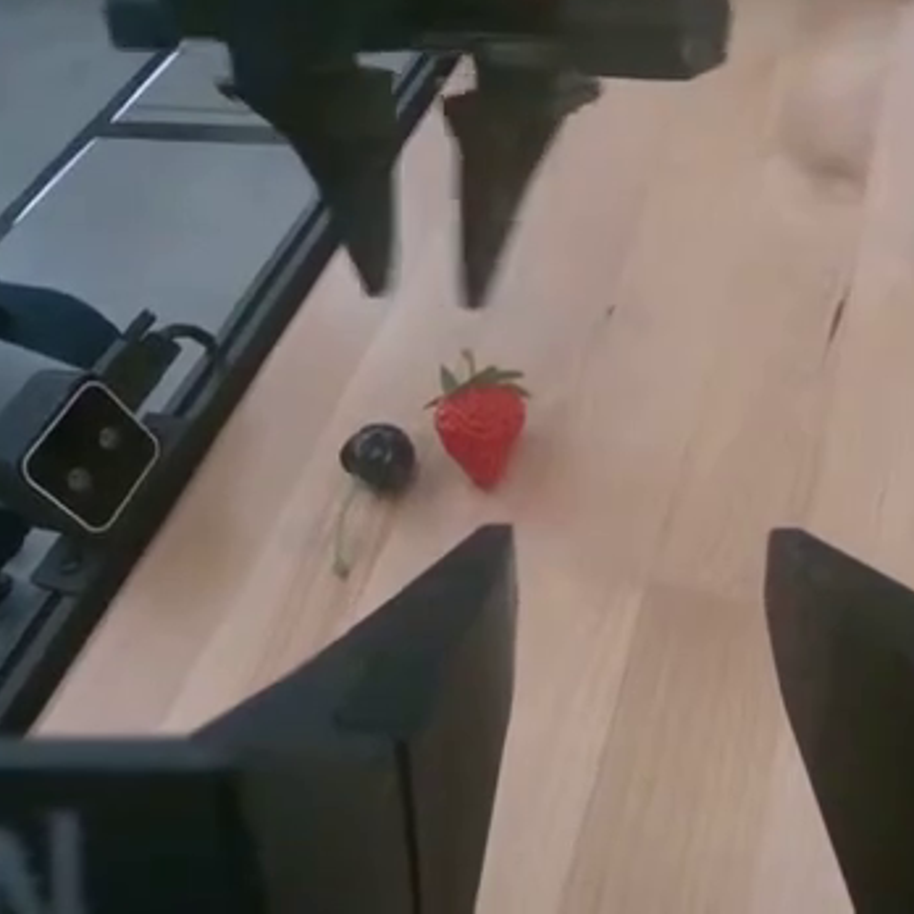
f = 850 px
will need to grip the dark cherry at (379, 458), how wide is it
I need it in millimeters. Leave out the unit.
25
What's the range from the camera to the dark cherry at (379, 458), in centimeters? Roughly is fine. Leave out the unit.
30
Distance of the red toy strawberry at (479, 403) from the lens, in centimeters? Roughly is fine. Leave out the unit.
29
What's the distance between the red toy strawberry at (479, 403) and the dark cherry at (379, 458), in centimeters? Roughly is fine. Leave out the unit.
4
